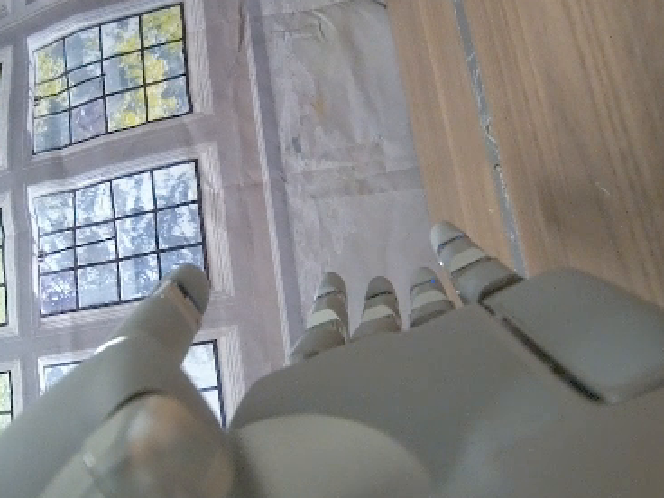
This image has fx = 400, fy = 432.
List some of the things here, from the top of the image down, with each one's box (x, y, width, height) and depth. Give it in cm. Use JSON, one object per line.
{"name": "printed window backdrop", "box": [32, 4, 159, 149], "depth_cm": 62.6}
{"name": "printed window backdrop", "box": [32, 161, 174, 155], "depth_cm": 58.9}
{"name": "printed window backdrop", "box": [42, 341, 182, 83], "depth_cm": 54.2}

